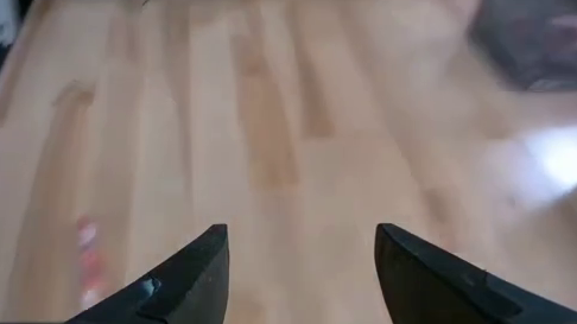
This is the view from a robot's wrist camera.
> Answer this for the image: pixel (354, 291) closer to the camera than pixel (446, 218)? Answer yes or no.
Yes.
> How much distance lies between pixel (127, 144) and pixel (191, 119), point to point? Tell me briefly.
That's roughly 6.0 centimetres.
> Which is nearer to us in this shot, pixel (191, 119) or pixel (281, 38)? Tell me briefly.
I'd say pixel (191, 119).
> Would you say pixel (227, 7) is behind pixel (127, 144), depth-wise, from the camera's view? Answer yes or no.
Yes.
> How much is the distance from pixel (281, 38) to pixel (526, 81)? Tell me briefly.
~26.2 centimetres
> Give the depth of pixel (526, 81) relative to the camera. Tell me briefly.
Pixel (526, 81) sits about 40.4 centimetres away.
